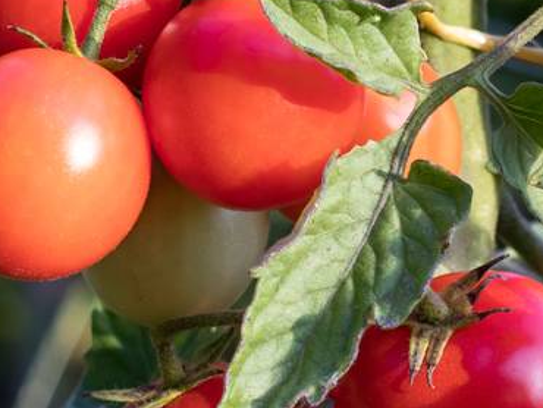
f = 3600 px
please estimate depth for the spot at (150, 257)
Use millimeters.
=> 609
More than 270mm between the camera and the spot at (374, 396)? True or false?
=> true
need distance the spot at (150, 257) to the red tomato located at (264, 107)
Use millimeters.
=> 57
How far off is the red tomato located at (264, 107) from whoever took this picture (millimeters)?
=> 560
